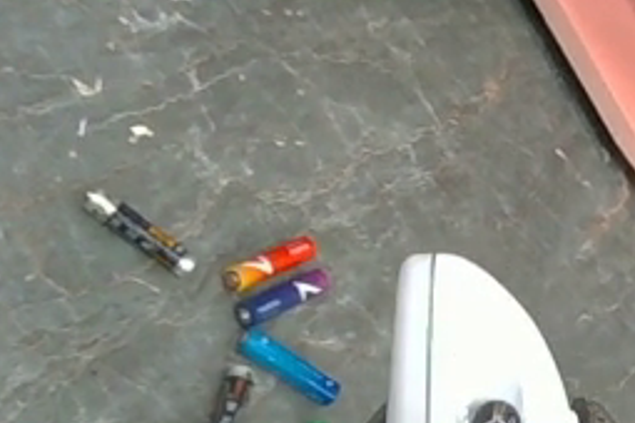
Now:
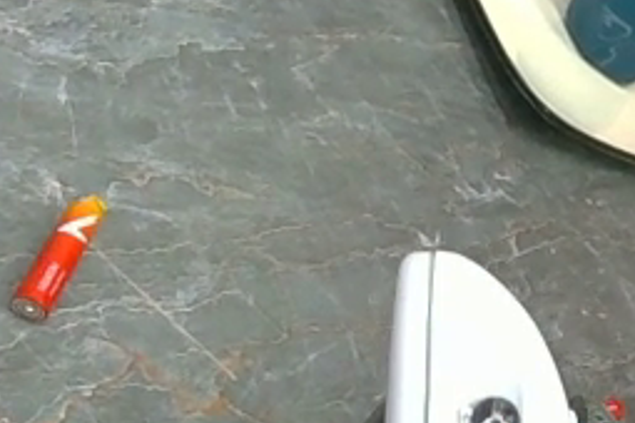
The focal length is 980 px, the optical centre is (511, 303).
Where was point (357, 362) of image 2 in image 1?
[1, 242]
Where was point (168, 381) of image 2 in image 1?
out of view
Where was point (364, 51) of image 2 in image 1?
out of view
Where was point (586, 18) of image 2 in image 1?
out of view
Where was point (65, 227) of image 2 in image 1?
out of view
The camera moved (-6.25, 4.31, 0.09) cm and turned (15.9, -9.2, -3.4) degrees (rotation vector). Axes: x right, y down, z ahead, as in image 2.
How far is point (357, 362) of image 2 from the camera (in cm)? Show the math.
Match in image 1: (1, 242)
Lens distortion: small
With the camera's turn undone = (1, 242) rotated by (-15.9, 9.2, 3.4) degrees = (177, 488)
Parallax in x = 177 - 357 = -180 px
Pixels from centre = 177 - 511 = -334 px
Depth = (focal length * move right - pixels from centre * move ahead) / parallax = (980 * (-6.25) - (-334) * 0.09) / (-180) = (-6125 - (-30.06)) / (-180) = -6094.94 / (-180) = 33.9 cm
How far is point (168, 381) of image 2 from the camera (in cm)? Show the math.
Match in image 1: out of view, so can't triangulate
Depth ~ 28.4 cm
